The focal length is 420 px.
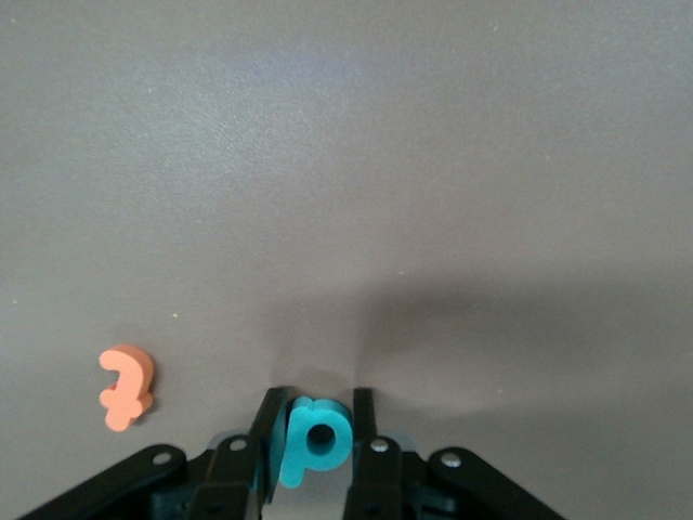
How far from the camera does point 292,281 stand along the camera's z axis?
0.159 m

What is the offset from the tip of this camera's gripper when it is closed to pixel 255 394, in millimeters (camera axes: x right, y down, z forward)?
(-26, -7, 0)

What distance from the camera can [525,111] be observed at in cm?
14.8

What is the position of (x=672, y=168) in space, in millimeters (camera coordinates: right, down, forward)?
(114, -33, 146)

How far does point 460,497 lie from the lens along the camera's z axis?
98 millimetres

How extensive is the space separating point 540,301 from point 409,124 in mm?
81

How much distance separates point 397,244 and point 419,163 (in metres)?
0.030

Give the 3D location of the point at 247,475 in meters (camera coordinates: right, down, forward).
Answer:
(-0.026, 0.054, 0.105)

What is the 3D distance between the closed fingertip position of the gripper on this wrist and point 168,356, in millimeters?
65

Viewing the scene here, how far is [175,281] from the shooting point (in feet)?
0.530

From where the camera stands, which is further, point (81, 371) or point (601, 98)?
point (81, 371)

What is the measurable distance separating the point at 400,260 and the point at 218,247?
0.226 feet

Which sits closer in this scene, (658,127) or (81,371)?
(658,127)

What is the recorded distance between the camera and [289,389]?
163 millimetres

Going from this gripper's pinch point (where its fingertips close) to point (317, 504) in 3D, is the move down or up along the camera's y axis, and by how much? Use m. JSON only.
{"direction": "down", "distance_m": 0.037}

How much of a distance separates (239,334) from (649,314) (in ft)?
0.501

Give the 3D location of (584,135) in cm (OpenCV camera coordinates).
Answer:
(8.3, -4.5, 14.7)

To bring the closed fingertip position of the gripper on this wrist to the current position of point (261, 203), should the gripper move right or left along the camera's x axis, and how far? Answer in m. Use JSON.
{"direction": "left", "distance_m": 0.022}

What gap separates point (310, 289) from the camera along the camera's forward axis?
159 mm

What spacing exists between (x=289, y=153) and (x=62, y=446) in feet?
0.499

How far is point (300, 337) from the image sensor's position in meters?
0.161

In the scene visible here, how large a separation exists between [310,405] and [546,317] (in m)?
0.094

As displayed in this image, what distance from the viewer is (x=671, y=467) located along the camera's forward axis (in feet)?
0.513

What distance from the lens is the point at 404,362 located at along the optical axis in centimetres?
15.9
